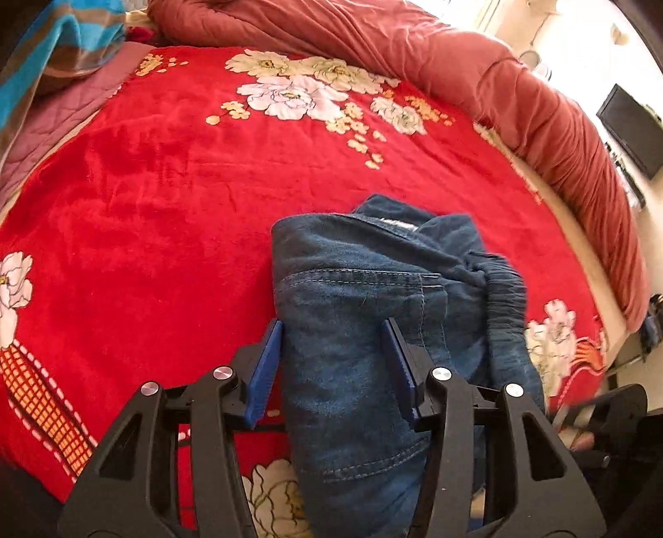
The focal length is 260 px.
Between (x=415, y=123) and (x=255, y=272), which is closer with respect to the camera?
(x=255, y=272)

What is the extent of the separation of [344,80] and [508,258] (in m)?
0.40

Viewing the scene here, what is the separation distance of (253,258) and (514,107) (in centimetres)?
78.1

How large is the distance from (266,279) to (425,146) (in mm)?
315

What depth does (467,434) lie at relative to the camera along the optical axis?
47mm

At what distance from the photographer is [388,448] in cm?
8.8

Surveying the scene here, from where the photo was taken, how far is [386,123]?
0.33m

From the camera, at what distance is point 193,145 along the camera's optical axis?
0.20m

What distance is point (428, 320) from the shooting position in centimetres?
11.8

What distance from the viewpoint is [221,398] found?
0.06 metres

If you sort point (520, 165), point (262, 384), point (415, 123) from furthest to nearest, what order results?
point (520, 165)
point (415, 123)
point (262, 384)

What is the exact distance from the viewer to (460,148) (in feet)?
1.25

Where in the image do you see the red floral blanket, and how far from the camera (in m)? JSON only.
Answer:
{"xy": [165, 186], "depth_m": 0.169}

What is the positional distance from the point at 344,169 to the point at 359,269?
0.15 metres

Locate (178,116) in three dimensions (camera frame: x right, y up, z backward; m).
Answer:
(-0.172, 0.169, -0.216)

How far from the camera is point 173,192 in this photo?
168 mm

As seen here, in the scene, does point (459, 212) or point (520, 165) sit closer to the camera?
point (459, 212)

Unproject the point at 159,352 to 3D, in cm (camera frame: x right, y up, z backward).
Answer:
(-9.3, -4.8, -11.0)
